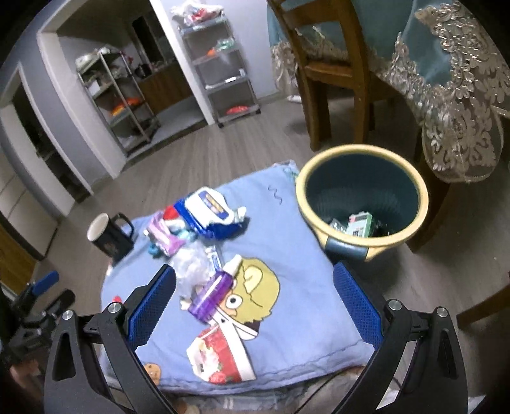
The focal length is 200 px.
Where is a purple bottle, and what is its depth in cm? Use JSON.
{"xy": [202, 308], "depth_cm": 26.5}
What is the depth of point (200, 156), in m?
1.168
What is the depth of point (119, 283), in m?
0.365
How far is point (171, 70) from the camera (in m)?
2.369
